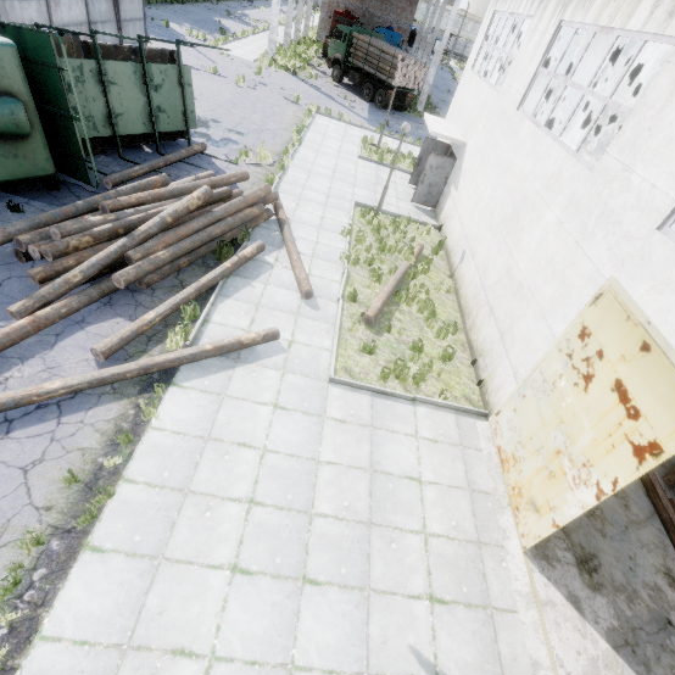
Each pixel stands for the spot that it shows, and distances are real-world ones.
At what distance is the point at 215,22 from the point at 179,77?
111 feet

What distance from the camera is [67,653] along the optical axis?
14.5 ft

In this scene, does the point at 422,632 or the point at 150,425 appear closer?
the point at 422,632

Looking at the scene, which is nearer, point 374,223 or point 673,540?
point 673,540

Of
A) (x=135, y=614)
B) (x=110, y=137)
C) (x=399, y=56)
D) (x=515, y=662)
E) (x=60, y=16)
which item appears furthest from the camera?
(x=399, y=56)

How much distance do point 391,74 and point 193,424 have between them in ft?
102

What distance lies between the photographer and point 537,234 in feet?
28.8

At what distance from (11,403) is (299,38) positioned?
4876 cm

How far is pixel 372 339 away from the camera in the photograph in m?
9.22

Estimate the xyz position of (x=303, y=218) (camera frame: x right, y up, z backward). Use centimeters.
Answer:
(-115, 414, -1405)

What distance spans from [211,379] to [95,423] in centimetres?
205

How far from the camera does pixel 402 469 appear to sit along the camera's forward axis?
7312mm

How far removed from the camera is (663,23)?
6629 mm

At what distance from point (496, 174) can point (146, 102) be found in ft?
39.0

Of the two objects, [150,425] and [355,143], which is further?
[355,143]

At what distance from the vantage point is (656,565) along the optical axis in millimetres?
6931

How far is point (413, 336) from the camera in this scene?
10533mm

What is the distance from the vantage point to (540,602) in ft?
19.5

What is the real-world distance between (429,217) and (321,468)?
13.5m

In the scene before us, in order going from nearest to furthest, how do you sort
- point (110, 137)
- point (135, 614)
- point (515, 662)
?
point (135, 614) < point (515, 662) < point (110, 137)

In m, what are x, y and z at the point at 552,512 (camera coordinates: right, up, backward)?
(3.50, -2.85, -6.07)

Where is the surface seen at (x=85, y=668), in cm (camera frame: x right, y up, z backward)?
(-286, -378, -435)

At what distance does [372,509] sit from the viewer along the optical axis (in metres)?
6.56
